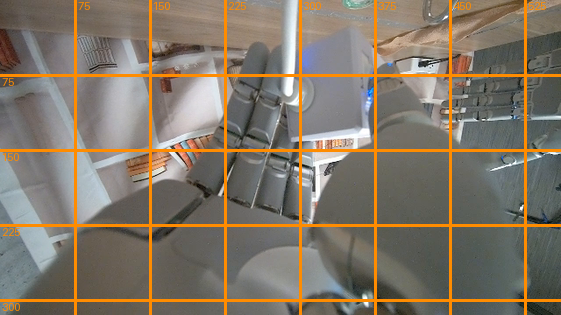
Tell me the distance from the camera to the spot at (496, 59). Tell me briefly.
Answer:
142.0 centimeters or so.
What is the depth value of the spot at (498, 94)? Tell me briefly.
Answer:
31.0 centimeters or so.
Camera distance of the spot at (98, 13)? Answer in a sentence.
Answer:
The camera is 35.5 centimeters from the spot at (98, 13).
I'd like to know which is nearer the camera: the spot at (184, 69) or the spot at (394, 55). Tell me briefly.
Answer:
Closer: the spot at (184, 69)
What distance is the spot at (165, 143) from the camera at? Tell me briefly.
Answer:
56.1 centimeters, roughly.
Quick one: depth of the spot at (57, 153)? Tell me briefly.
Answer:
About 49.0 centimeters from the camera.
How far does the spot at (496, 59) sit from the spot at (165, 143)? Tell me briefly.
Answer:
Just about 217.7 centimeters.
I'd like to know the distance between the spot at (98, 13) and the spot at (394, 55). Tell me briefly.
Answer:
Roughly 82.2 centimeters in a straight line.
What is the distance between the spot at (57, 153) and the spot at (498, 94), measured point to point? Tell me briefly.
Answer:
approx 93.2 centimeters
